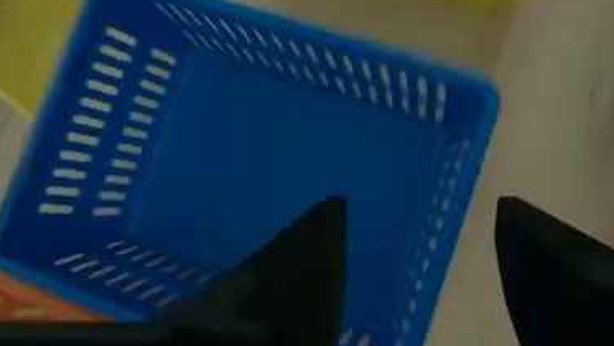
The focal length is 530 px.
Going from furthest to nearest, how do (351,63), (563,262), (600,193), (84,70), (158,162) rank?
(600,193), (158,162), (84,70), (351,63), (563,262)

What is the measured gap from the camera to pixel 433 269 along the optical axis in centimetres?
16.8

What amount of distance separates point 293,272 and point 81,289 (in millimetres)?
142

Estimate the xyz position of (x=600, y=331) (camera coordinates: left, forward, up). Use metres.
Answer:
(-0.037, 0.065, -0.020)

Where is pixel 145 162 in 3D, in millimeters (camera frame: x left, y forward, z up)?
(68, 242, 5)

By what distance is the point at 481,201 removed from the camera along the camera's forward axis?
351mm

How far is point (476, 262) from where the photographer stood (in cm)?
35.0

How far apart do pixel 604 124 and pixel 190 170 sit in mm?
269

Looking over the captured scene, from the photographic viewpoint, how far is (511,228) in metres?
0.093

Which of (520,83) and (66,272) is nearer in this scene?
(66,272)

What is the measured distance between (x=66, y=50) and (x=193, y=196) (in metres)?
0.076

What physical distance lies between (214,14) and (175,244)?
0.102 m

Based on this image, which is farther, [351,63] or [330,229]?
[351,63]

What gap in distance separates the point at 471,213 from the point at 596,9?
0.551 feet

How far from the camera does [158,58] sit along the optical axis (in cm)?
23.1

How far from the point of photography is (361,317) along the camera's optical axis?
0.724 ft

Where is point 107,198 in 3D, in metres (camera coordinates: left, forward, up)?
(0.080, 0.232, -0.010)

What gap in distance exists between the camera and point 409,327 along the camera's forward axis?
174 millimetres

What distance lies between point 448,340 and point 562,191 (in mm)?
124

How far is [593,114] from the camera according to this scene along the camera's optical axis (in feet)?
1.103

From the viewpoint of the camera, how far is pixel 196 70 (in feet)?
0.789

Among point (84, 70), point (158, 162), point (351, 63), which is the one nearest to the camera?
point (351, 63)

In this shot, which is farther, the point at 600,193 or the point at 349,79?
the point at 600,193
